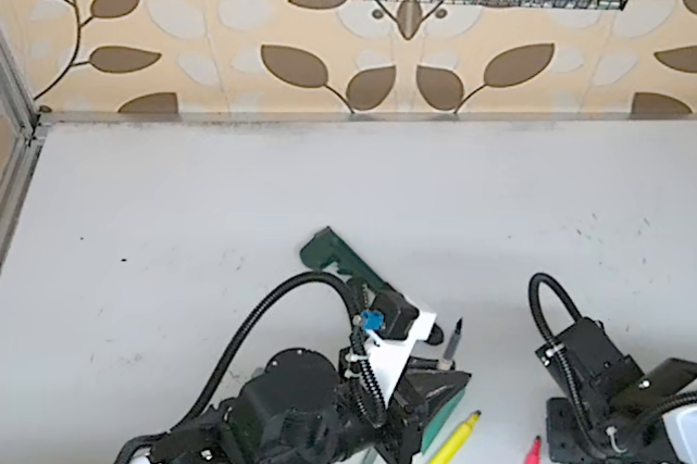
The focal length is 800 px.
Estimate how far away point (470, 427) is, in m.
0.91
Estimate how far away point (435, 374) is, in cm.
70.9
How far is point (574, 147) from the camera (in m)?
1.24
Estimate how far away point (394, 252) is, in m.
1.07
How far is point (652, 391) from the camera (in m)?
0.67
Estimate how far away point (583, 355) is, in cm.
71.8
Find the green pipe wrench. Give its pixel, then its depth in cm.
(324, 250), 105.3 cm
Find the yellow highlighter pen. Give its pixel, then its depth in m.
(450, 451), 0.892 m
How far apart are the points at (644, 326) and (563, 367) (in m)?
0.33
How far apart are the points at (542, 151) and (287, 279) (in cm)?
63.5
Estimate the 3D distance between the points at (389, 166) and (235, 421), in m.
0.70
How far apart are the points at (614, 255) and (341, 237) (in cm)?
36.5
